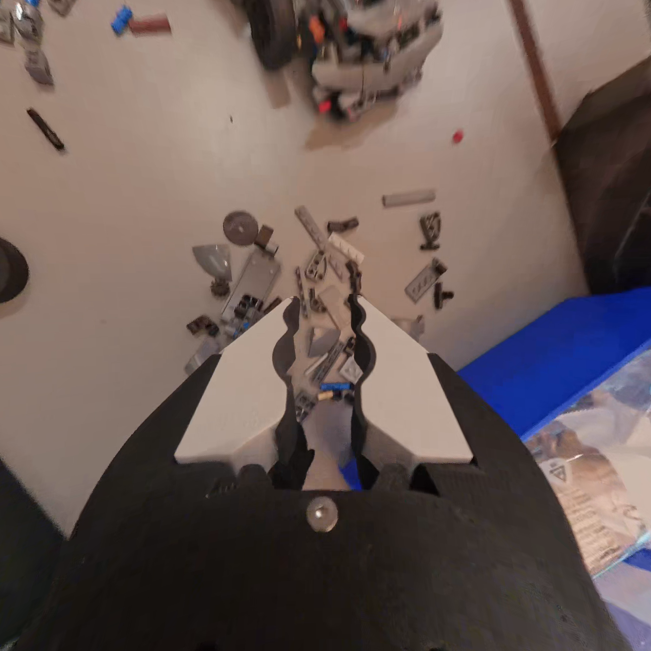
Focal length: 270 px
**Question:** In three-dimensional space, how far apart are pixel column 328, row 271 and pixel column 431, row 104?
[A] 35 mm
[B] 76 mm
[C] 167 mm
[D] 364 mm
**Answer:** [C] 167 mm

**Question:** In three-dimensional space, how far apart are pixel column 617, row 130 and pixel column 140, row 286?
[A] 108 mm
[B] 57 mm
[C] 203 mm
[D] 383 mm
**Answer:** [D] 383 mm

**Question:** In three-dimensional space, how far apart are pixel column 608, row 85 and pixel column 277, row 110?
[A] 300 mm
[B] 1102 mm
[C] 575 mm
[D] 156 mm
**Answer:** [A] 300 mm

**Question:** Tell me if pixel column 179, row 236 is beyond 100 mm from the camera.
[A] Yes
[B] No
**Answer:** [A] Yes

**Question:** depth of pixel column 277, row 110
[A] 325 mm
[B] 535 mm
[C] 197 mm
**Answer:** [C] 197 mm

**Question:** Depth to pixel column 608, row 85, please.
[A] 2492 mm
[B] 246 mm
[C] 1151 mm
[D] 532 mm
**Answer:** [B] 246 mm

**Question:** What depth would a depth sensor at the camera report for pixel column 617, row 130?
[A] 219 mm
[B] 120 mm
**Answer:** [A] 219 mm

